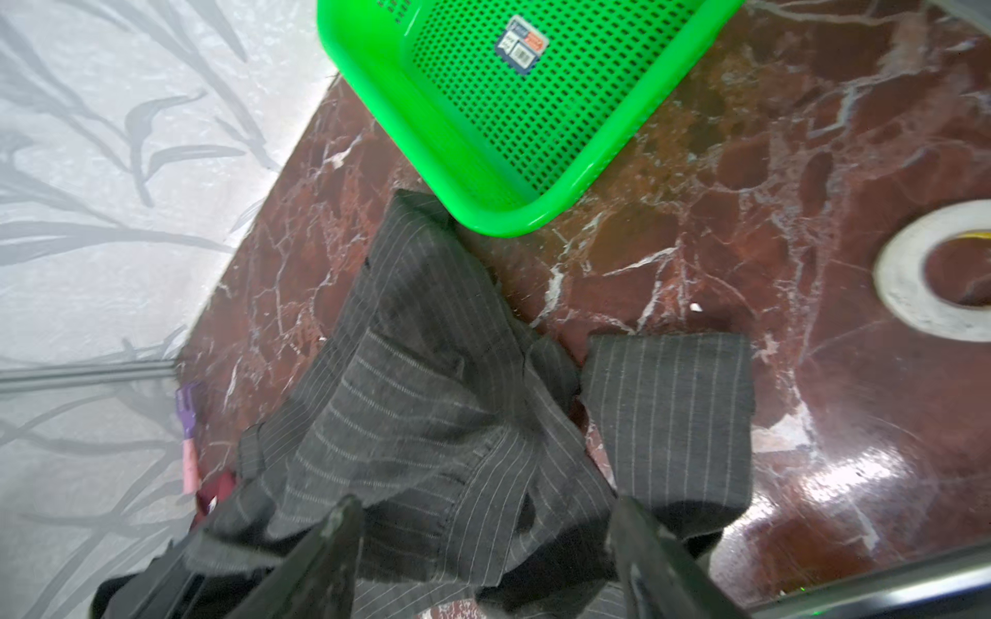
Q1. Where do I need to move, side to side and up and down, to be pointing at the green perforated basket at pixel (511, 93), in cm? Leave out the unit. Count right and down as positive.
A1. (+3.3, -11.4)

Q2. How far must the end effector move forward until its tips are level with the fabric at pixel (421, 420), in cm? Leave out the unit.
A2. 6.9

Q3. Left of the end effector or right of it, where's the fabric at pixel (421, 420)?
A3. left

Q4. Estimate depth: the green perforated basket at pixel (511, 93). In cm, please. Leave out the unit.
A4. 34.9

